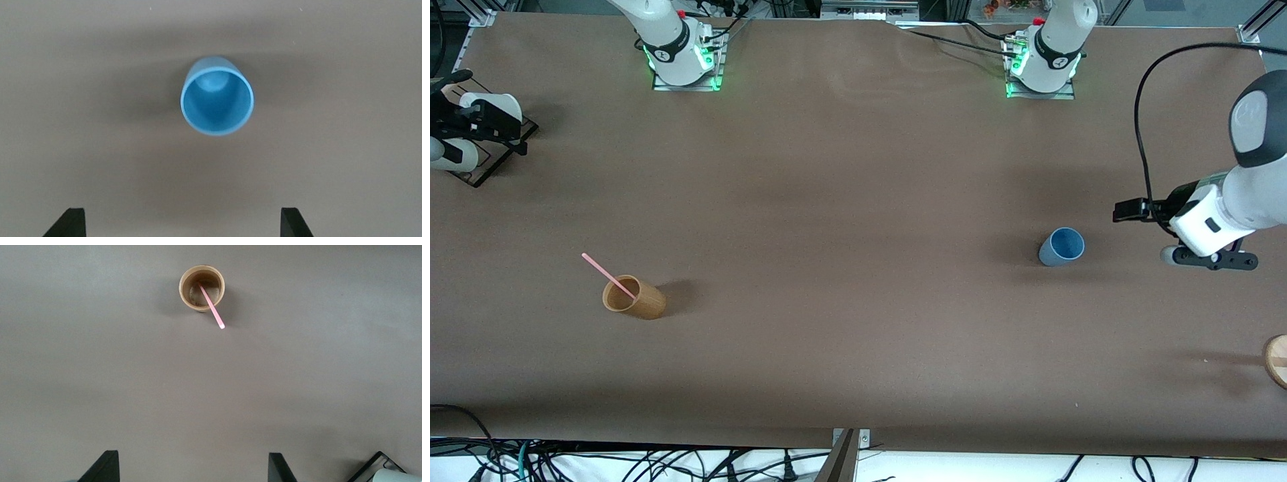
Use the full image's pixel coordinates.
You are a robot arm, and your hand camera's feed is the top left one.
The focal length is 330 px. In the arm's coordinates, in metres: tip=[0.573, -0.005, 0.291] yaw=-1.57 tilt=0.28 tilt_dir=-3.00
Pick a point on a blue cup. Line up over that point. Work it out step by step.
Blue cup: at (216, 96)
Going straight down, the gripper lands at: (187, 77)
Error right in the picture: about 0.037 m
Error up in the picture: about -0.045 m
Picture right, in the arm's axes = (cos(yaw), sin(yaw)) = (cos(-1.57), sin(-1.57)) = (0.001, -1.000)
Picture up, in the arm's axes = (-sin(yaw), cos(yaw)) = (1.000, 0.001)
Move = error right * picture right + error up * picture up = 0.037 * (0.001, -1.000) + (-0.045) * (1.000, 0.001) = (-0.045, -0.037) m
Target = tip + move = (0.573, -0.005) + (-0.045, -0.037) = (0.528, -0.042) m
Length of the move = sqrt((-0.045)^2 + (-0.037)^2) = 0.058 m
Lined up already (within 0.02 m)? 0.058 >= 0.02, so no
